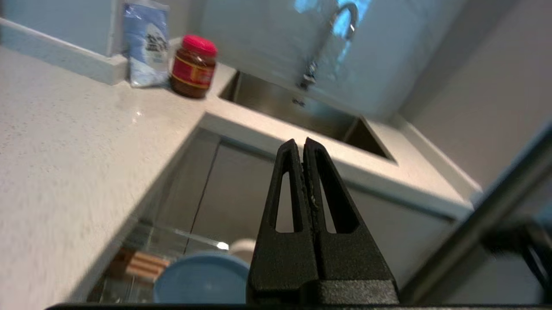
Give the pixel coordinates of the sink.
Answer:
(302, 112)

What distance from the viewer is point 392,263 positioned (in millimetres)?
767

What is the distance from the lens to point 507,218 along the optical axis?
0.626 meters

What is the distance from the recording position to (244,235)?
744 mm
